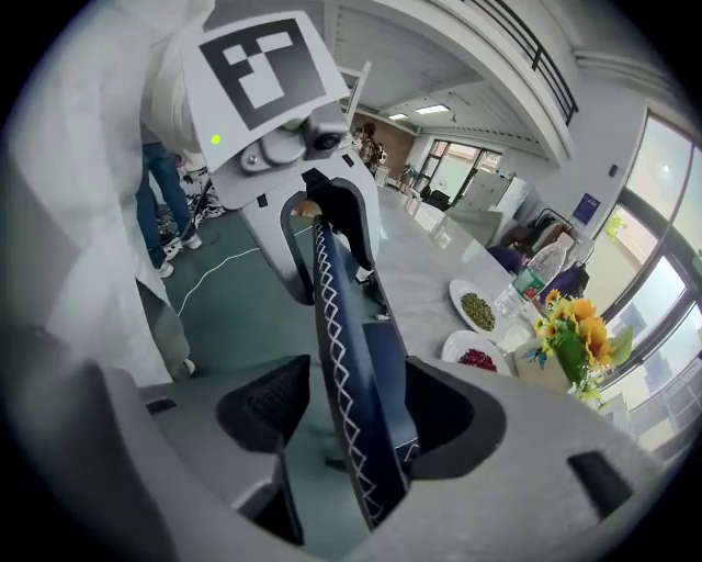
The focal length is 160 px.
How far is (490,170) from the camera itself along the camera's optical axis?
9.233 ft

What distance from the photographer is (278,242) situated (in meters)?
0.110

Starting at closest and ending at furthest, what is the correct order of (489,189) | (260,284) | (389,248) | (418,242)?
1. (389,248)
2. (418,242)
3. (260,284)
4. (489,189)

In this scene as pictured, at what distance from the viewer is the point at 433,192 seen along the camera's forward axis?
256.0 cm

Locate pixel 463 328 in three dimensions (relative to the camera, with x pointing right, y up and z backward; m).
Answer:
(0.185, -0.088, -0.239)

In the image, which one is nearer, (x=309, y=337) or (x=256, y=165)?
(x=256, y=165)

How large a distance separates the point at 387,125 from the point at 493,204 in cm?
494.9

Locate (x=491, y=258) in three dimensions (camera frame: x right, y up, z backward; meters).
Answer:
(0.630, 0.079, -0.618)

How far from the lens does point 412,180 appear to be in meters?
5.190

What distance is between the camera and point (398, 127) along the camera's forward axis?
4.827 m

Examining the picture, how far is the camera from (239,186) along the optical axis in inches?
3.25

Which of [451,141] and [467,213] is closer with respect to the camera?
[467,213]

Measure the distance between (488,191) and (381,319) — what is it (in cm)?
346.1

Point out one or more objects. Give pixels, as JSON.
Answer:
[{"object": "bottle", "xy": [546, 263]}]

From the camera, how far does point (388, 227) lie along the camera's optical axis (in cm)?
44.5

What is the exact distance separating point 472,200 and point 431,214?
3273mm

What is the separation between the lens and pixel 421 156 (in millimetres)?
5038

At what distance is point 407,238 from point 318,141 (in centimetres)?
38.6
